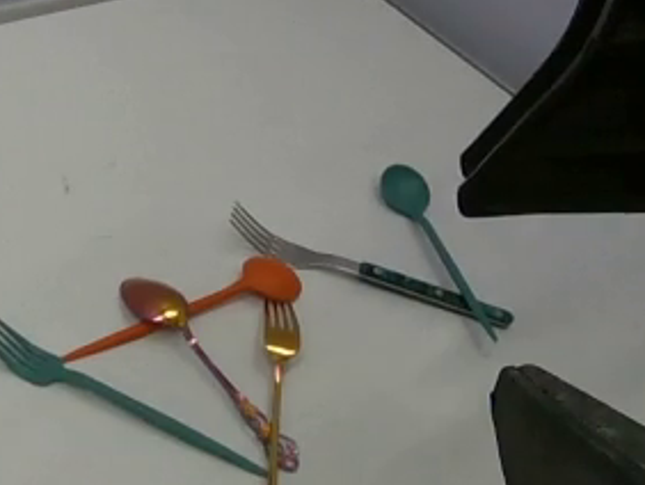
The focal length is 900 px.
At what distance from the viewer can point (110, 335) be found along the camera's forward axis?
20.79 inches

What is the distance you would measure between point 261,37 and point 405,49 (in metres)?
0.148

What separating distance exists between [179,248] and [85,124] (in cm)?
13.6

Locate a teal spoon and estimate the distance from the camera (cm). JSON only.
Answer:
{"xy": [410, 197], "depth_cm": 69.8}

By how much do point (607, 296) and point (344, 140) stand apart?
240 mm

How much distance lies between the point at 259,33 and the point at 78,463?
475 mm

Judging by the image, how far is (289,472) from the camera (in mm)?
501

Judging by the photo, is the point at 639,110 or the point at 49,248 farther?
the point at 49,248

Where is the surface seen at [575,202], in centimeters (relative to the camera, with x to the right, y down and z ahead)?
(9.7, -1.5, 35.4)

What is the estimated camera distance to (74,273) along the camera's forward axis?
55.5cm

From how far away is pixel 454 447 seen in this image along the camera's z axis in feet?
1.809

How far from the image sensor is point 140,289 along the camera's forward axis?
54.8 cm

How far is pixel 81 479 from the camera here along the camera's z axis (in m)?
0.458

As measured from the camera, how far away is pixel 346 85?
800 mm

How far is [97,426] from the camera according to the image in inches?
19.01

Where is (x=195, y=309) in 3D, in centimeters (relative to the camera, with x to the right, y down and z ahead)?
(-8.0, 4.3, 55.8)

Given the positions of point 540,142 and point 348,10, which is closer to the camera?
point 540,142

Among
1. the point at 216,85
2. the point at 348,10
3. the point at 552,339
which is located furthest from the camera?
the point at 348,10
